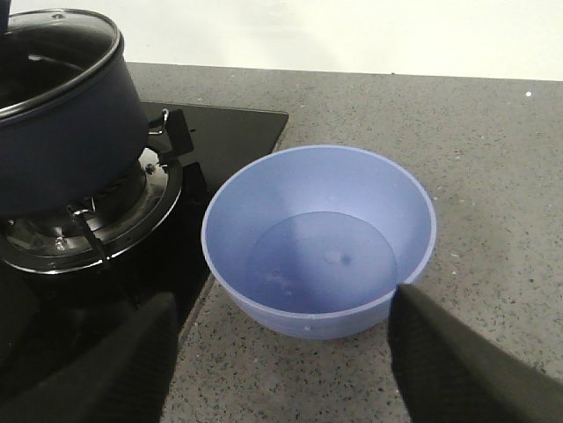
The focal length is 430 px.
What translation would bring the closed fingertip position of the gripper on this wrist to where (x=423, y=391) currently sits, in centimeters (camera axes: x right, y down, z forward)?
(2.9, 0.9, -2.4)

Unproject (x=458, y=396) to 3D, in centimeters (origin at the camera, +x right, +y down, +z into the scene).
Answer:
(3.1, 3.4, 7.6)

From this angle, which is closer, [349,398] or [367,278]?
[349,398]

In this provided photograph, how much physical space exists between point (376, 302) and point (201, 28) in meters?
0.465

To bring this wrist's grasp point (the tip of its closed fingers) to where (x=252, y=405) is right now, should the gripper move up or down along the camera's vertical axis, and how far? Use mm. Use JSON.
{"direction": "down", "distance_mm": 93}

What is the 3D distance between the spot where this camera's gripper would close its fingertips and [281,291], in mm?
197

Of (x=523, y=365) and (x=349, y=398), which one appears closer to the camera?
(x=523, y=365)

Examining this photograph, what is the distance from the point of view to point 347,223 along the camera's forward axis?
33.9 centimetres

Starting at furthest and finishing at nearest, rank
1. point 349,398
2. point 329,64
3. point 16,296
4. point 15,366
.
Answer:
point 329,64
point 16,296
point 15,366
point 349,398

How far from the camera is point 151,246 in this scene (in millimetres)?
363

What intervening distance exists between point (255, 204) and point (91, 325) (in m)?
0.147

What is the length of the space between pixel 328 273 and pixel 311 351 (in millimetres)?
58

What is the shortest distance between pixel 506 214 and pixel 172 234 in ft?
0.906

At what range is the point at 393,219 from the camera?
12.17 inches

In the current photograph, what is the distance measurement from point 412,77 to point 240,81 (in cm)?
20.9

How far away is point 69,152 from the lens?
29.0 cm

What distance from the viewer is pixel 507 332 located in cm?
28.2

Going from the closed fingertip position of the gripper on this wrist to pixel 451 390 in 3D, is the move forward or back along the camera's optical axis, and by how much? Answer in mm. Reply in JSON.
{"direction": "back", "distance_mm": 38}

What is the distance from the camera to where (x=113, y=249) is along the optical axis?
0.352 m

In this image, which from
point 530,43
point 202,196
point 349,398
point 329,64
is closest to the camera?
point 349,398

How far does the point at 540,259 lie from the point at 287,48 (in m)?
0.382

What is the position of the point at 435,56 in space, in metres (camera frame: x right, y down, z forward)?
(0.177, -0.171, 0.511)

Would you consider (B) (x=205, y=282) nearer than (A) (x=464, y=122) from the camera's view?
Yes

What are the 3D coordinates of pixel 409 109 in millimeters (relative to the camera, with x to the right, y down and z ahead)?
(134, -100, 466)

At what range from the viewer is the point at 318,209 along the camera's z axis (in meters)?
0.345

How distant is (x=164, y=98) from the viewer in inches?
21.23

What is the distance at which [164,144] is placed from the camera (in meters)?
0.445
